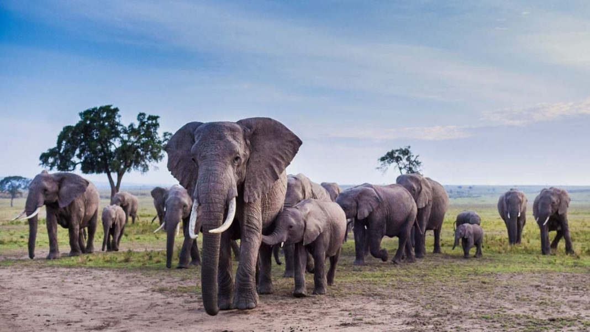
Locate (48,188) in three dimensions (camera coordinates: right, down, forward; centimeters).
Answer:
(-713, 66, 1819)

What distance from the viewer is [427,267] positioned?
16.4 meters

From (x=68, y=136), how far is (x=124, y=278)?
123 ft

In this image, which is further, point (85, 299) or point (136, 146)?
point (136, 146)

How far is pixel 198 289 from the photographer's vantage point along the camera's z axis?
40.9 feet

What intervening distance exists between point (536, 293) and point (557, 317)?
248 centimetres

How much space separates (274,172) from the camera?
10.4m

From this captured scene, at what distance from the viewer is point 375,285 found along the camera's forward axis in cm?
1294

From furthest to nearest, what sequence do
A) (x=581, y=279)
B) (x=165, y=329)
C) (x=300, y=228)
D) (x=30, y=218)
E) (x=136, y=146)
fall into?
(x=136, y=146) > (x=30, y=218) > (x=581, y=279) > (x=300, y=228) > (x=165, y=329)

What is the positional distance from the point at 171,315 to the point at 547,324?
5.74m

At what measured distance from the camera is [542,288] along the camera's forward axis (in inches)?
504

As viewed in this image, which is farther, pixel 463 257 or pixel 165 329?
pixel 463 257

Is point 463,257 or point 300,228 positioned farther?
point 463,257

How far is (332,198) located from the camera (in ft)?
86.9

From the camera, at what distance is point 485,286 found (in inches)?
508

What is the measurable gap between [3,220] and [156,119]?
45.4ft

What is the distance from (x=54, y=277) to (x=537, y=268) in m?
11.9

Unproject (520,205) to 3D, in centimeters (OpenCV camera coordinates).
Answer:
(861, 152, 2406)

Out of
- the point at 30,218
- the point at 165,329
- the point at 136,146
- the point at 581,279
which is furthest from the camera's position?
the point at 136,146

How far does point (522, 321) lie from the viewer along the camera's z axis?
947 centimetres

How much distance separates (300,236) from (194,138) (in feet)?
8.48

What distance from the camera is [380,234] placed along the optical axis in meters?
16.9

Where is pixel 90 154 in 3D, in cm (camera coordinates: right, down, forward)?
(-1602, -87, 4934)
